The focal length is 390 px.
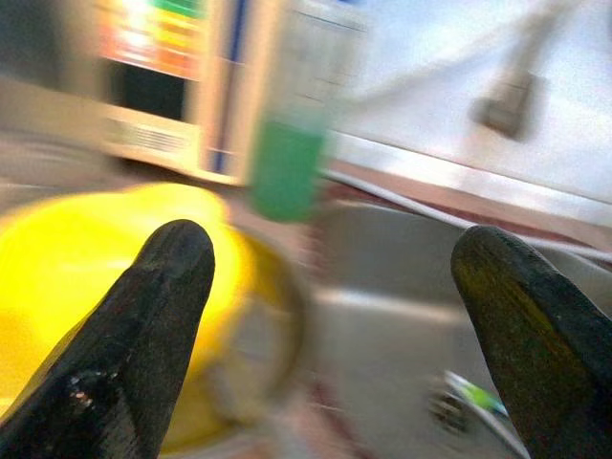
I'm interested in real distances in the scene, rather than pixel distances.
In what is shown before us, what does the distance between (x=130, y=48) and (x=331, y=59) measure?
138 millimetres

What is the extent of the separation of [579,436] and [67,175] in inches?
11.64

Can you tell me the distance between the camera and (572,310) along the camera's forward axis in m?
0.07

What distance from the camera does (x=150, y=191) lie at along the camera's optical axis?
21.5 cm

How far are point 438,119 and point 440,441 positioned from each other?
36.6cm

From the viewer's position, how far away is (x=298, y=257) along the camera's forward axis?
303 mm

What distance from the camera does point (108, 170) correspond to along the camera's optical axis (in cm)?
30.4

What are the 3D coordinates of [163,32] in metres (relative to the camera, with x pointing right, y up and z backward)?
(-0.097, 0.132, -0.257)

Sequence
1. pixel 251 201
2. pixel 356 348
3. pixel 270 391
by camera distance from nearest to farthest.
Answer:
pixel 270 391 < pixel 251 201 < pixel 356 348

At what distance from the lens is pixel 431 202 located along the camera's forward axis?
47.2cm

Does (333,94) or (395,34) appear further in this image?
(395,34)

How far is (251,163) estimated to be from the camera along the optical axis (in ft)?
1.03

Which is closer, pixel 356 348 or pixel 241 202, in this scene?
pixel 241 202

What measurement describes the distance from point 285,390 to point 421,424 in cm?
26.8

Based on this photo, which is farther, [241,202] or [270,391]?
[241,202]

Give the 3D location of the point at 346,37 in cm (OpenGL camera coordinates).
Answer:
(2.7, 13.2, -26.5)

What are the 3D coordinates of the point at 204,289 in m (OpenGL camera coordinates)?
(-0.025, -0.015, -0.093)

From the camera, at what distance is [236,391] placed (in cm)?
17.5

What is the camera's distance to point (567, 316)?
2.61 inches

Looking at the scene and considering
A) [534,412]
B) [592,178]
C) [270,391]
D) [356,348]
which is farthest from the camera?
[592,178]

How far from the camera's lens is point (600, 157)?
517 millimetres

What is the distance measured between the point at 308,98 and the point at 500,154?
34.3 centimetres

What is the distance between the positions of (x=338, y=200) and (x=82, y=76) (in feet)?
0.84
